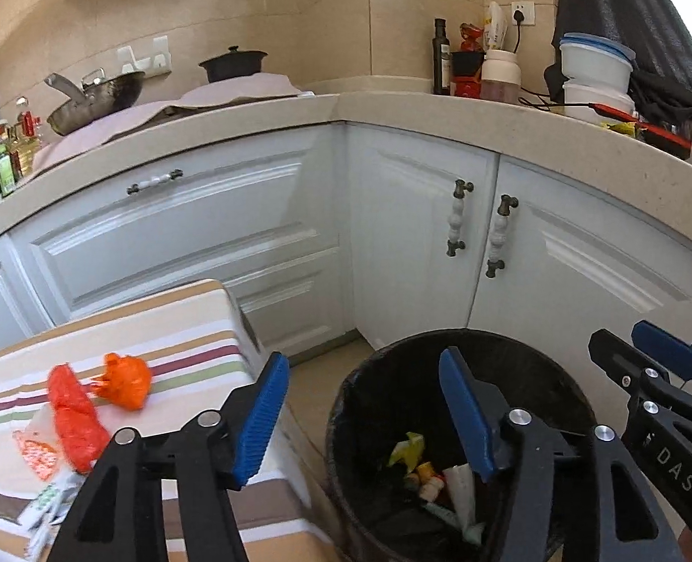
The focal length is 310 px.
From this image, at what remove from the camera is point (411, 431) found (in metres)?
0.38

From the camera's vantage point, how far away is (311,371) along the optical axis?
3.097ft

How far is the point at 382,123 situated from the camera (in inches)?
18.96

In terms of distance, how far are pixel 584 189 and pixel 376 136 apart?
0.40 metres

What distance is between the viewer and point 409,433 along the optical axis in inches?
15.01

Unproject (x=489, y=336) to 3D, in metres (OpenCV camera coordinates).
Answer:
(0.164, 0.064, 0.324)

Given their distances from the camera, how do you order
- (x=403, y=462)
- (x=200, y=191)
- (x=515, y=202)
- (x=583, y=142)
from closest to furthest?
(x=583, y=142), (x=515, y=202), (x=403, y=462), (x=200, y=191)

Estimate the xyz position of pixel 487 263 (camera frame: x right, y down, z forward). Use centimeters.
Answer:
(18.8, -2.4, 38.1)

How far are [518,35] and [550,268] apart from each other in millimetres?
797

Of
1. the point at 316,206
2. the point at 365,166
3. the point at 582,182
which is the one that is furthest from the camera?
the point at 316,206

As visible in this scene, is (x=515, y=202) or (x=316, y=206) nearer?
(x=515, y=202)

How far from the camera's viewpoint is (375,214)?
0.64 metres

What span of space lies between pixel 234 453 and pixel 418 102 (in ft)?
1.50

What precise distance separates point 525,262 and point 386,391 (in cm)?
23.9

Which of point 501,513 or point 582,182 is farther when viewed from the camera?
point 582,182

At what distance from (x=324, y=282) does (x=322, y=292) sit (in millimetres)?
32

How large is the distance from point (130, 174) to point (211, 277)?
0.30 m

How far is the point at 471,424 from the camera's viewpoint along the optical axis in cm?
7.6

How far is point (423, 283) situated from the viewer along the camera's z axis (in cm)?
56.7

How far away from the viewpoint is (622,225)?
0.694ft

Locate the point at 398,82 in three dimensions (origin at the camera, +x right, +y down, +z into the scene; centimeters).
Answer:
(12.7, -51.4, 66.8)

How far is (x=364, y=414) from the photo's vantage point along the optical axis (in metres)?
0.31

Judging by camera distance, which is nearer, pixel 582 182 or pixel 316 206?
pixel 582 182
